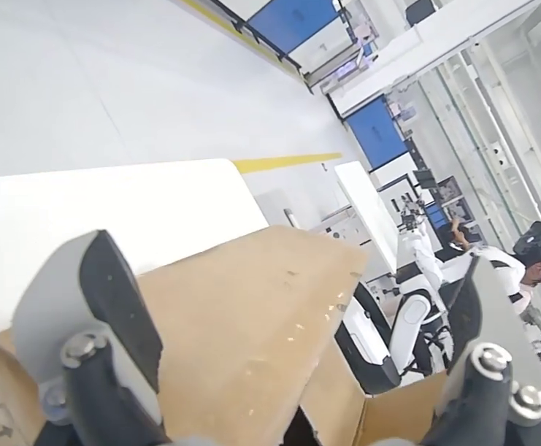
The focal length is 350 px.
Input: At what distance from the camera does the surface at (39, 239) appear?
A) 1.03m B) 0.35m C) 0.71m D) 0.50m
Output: B) 0.35m
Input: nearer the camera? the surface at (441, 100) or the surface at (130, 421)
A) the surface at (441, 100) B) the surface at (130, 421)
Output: B) the surface at (130, 421)
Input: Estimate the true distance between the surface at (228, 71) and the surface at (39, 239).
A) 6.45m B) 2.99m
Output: B) 2.99m
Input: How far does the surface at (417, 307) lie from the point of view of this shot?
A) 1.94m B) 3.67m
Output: A) 1.94m
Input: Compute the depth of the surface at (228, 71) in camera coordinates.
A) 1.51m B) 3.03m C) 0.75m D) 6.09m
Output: B) 3.03m
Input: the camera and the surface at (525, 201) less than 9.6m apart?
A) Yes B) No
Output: A) Yes
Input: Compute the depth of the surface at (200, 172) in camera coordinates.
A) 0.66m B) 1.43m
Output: A) 0.66m
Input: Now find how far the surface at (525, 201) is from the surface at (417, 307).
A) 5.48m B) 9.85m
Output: A) 5.48m
